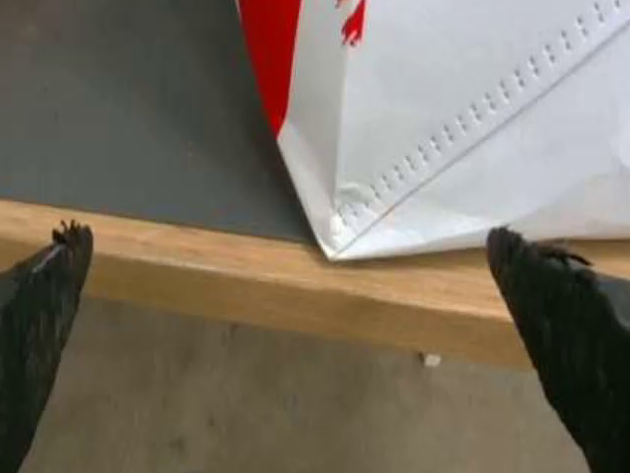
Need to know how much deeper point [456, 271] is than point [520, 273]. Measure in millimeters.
115
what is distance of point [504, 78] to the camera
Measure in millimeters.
197
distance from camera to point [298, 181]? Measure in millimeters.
219
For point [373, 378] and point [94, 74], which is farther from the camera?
point [373, 378]
